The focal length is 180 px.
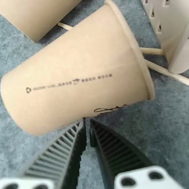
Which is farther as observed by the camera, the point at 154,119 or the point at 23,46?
the point at 23,46

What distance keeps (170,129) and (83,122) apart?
70mm

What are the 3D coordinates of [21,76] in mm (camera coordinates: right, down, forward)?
(-46, -12, 115)

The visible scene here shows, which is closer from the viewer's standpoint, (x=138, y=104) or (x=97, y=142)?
(x=97, y=142)

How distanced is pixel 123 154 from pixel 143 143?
0.053 meters

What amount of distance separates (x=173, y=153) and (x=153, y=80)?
5.9 centimetres

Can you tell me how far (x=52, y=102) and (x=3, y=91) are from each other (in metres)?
0.035

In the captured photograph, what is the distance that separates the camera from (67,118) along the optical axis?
0.115m

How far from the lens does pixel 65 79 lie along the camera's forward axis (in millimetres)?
103

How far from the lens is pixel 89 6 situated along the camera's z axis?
177 millimetres

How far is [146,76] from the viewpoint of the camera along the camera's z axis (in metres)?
0.090

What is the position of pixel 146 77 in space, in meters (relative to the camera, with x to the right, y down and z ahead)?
(0.027, -0.009, 0.091)

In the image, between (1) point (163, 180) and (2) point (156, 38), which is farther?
(2) point (156, 38)

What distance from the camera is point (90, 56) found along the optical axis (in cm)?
9.7

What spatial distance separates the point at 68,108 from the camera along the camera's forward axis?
0.111m

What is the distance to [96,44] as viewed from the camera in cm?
9.6

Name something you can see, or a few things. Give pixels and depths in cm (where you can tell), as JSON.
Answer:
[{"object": "basket", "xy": [165, 27]}, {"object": "paper cup", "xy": [77, 79], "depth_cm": 10.1}]

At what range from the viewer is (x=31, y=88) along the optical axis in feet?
0.362
